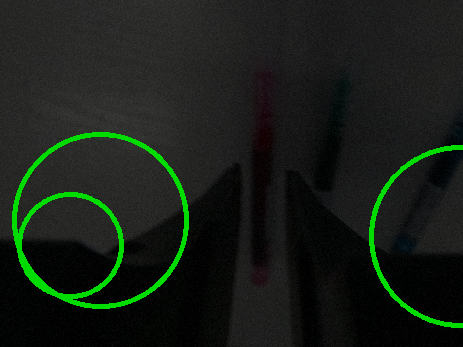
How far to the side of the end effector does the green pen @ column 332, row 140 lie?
right: 29 mm
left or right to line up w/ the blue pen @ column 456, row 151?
right
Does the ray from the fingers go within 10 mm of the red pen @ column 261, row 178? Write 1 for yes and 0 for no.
0
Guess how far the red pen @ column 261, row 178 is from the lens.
179 mm
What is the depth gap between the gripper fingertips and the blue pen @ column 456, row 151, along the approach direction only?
30 mm
